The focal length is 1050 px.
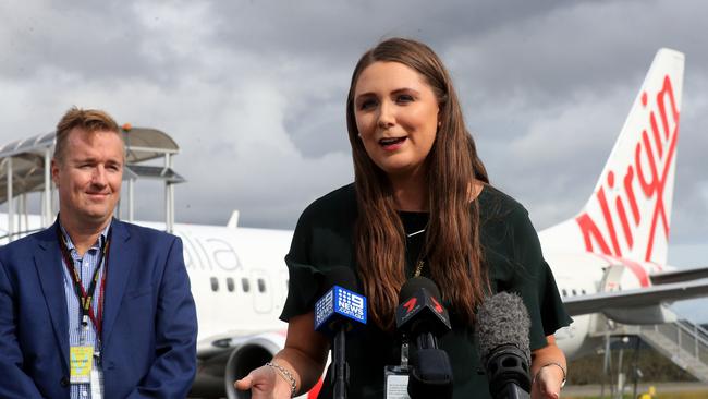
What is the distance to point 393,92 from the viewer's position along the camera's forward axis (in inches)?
79.9

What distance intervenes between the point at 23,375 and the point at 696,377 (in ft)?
48.7

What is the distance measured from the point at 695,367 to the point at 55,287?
14.7m

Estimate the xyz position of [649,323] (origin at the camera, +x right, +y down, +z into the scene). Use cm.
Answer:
(345, 144, 1227)

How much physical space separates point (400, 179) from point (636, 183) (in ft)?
48.6

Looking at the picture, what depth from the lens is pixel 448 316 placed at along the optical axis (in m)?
1.80

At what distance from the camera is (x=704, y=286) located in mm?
10922

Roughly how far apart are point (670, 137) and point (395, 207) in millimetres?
15725

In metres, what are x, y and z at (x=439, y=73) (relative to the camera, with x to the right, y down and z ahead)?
(0.17, -0.25, 2.09)

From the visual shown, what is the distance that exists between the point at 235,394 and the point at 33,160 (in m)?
3.68

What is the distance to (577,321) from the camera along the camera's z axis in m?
14.2

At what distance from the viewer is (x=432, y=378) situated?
1.58 m

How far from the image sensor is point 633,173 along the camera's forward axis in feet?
53.6

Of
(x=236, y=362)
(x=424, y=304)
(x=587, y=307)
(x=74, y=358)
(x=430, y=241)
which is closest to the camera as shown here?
(x=424, y=304)

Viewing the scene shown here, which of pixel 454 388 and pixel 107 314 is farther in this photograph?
pixel 107 314

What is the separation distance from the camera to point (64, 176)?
281cm

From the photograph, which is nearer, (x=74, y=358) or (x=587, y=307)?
(x=74, y=358)

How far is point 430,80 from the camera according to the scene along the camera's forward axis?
2076 millimetres

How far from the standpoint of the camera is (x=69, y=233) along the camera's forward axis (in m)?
2.89

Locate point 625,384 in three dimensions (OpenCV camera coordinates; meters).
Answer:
(4.21, 2.86, 16.31)

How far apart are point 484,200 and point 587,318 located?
12.8 meters

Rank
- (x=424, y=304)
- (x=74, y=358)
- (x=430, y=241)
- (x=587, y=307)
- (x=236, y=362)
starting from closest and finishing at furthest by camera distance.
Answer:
(x=424, y=304), (x=430, y=241), (x=74, y=358), (x=236, y=362), (x=587, y=307)

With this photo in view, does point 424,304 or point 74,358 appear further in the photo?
point 74,358
